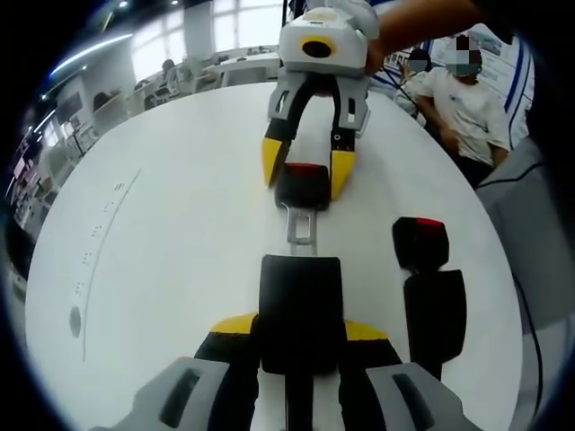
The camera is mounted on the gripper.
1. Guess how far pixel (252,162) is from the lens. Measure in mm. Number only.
222
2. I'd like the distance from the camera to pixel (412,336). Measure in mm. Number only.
111
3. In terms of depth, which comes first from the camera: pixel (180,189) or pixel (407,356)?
pixel (407,356)
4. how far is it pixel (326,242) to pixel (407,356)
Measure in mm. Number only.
123
